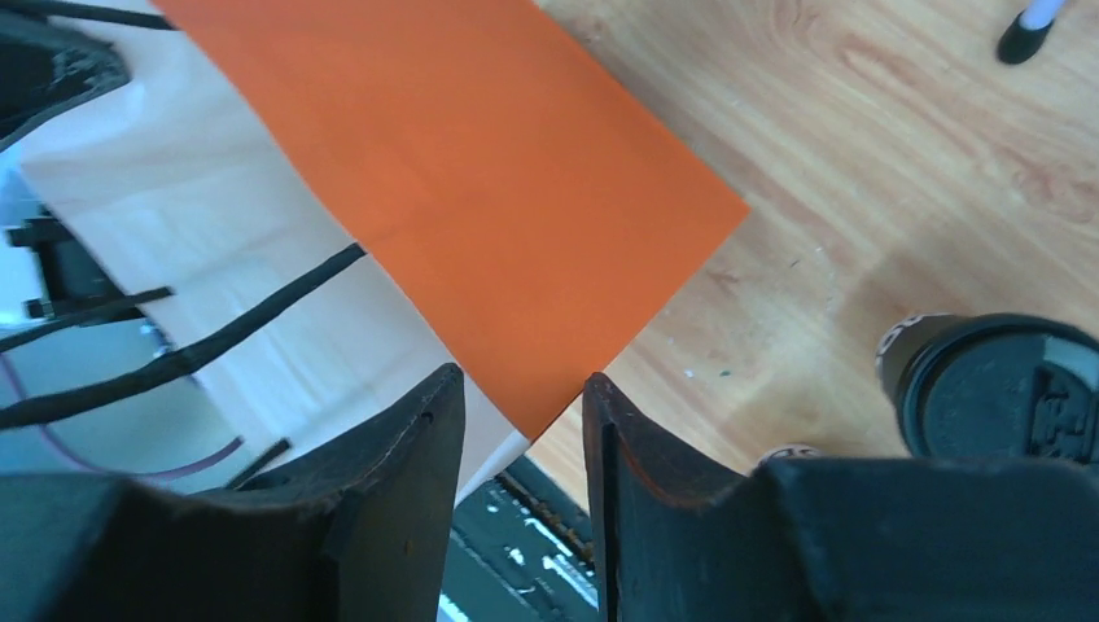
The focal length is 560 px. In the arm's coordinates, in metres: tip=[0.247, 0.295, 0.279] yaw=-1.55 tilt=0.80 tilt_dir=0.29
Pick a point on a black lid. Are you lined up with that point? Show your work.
Black lid: at (1001, 391)
Going straight down, the gripper lands at: (525, 372)
Offset right in the image ~ 0.174 m
Offset up in the image ~ -0.032 m
Image right, in the arm's axes = (cos(yaw), sin(yaw)) = (cos(-1.55), sin(-1.55)) = (0.021, -1.000)
Image up, in the arm's axes = (-sin(yaw), cos(yaw)) = (1.000, 0.021)
Move = offset right * image right + offset up * image up = 0.174 * (0.021, -1.000) + (-0.032) * (1.000, 0.021) = (-0.028, -0.175) m
Goal = tip + move = (0.247, 0.295) + (-0.028, -0.175) = (0.219, 0.120) m
Distance to move = sqrt((-0.028)**2 + (-0.175)**2) = 0.177 m
Lined up (within 0.02 m)? 0.177 >= 0.02, so no
